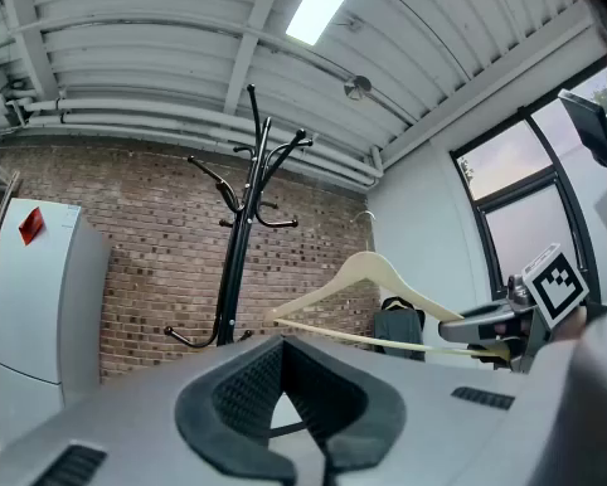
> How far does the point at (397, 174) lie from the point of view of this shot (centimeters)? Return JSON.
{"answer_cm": 220}
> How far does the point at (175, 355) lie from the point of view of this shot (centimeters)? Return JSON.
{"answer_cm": 102}
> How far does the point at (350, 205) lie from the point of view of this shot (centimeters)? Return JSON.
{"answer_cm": 238}
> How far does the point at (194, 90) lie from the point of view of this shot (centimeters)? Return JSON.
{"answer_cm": 128}
